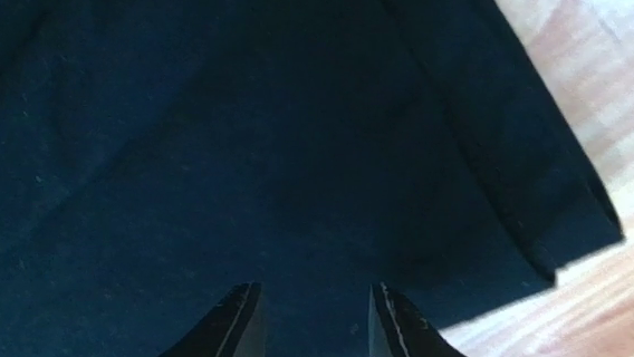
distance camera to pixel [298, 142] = 15.5 centimetres.
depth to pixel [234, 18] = 14.1 centimetres.
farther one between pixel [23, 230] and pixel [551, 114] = Pixel [23, 230].
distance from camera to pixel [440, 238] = 16.4 centimetres.
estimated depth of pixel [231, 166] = 16.0 centimetres.
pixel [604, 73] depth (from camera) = 14.2 centimetres.
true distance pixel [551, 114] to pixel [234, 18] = 6.6 centimetres.
